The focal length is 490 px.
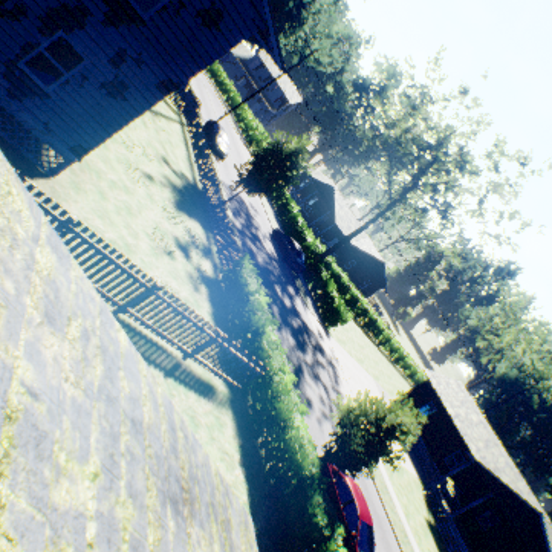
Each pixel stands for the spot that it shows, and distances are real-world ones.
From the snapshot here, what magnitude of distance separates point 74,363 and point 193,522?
6.13 feet

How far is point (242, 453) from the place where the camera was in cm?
1689

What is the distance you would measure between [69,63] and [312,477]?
1501cm

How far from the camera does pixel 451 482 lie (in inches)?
1536

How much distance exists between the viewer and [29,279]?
246cm

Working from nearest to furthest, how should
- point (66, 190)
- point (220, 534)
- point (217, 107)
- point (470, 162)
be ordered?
point (220, 534)
point (66, 190)
point (470, 162)
point (217, 107)

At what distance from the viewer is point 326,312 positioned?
4202 cm

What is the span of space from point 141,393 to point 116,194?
17280 mm

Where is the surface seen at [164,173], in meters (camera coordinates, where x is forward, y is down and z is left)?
(26.35, -5.61, 5.97)

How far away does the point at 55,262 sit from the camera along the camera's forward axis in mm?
2820

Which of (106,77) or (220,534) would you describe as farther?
(106,77)

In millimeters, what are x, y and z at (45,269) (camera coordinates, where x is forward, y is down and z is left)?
(2655, -44, 1210)

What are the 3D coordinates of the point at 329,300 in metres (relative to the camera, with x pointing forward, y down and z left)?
(42.45, 1.96, -4.72)

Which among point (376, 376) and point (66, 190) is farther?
point (376, 376)

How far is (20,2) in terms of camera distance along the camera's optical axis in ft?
40.6

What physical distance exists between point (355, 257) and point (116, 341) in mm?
61995

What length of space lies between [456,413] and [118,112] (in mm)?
40579

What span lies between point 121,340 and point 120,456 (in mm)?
877

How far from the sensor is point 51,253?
2.80m

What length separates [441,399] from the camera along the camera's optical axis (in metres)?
44.9

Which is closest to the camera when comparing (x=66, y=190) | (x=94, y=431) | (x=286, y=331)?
(x=94, y=431)

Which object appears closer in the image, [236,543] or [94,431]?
[94,431]

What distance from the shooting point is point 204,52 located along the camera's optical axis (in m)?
14.2
